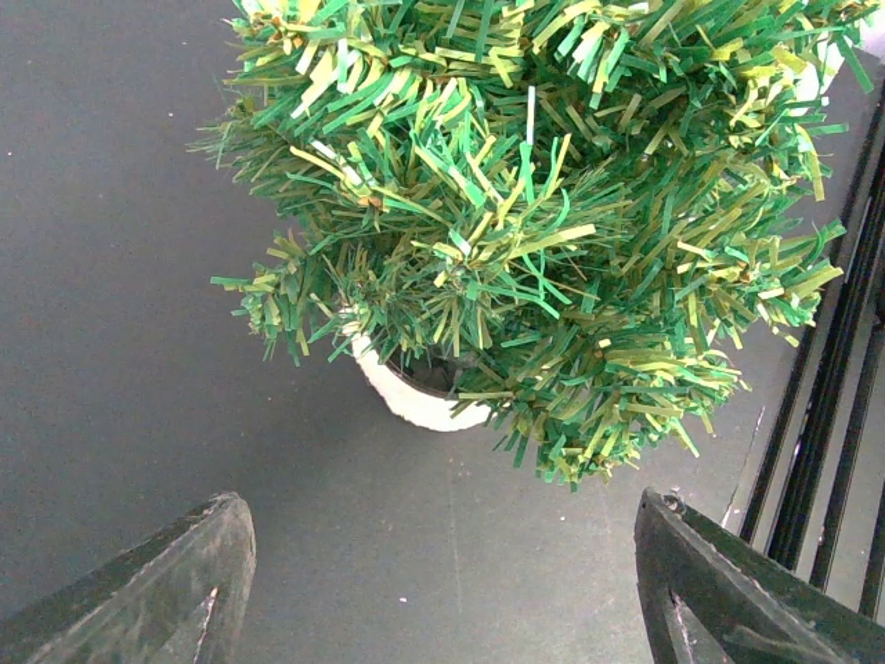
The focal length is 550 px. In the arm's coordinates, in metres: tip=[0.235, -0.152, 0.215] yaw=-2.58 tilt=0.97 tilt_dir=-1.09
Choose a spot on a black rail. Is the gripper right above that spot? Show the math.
Black rail: pixel (830, 417)
Going straight down, the gripper lands at: (399, 601)
Error right in the picture ≈ 0.284 m
Error up in the picture ≈ 0.117 m
Picture right, in the arm's axes = (cos(yaw), sin(yaw)) = (cos(-2.58), sin(-2.58)) = (-0.846, -0.533)
Picture up, in the arm's axes = (-sin(yaw), cos(yaw)) = (0.533, -0.846)
Move = error right · picture right + error up · picture up = 0.284 · (-0.846, -0.533) + 0.117 · (0.533, -0.846) = (-0.178, -0.250) m
Target = tip + move = (0.235, -0.152) + (-0.178, -0.250) = (0.057, -0.402) m
Length of the move = √((-0.178)² + (-0.250)²) = 0.307 m
Lined up (within 0.02 m)? 0.307 ≥ 0.02, so no
